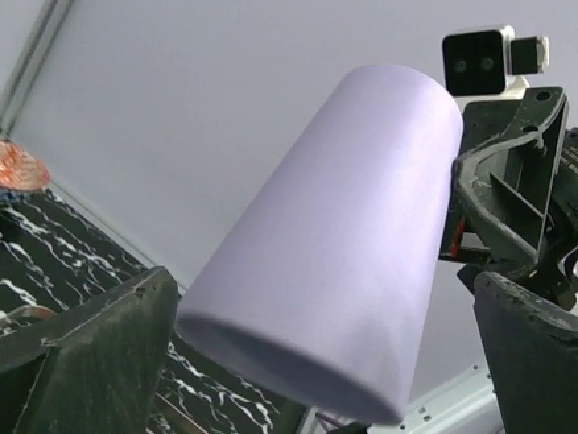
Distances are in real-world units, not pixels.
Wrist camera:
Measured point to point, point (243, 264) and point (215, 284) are 10 mm apart.
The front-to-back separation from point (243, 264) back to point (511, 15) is 522 mm.
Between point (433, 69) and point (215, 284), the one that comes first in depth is point (215, 284).
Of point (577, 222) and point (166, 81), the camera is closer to point (577, 222).
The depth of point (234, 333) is 151 mm.
